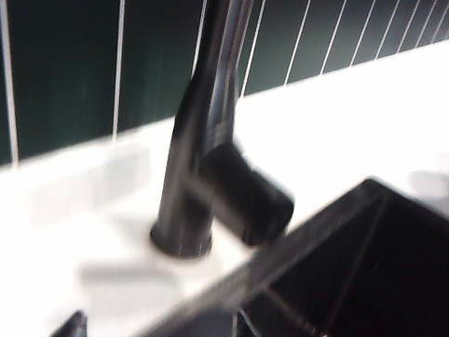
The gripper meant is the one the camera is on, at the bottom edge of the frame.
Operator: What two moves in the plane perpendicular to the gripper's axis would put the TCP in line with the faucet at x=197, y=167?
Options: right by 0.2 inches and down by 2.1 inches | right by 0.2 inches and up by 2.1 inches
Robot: right by 0.2 inches and down by 2.1 inches
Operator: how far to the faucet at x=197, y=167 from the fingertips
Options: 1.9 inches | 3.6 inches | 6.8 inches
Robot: 6.8 inches
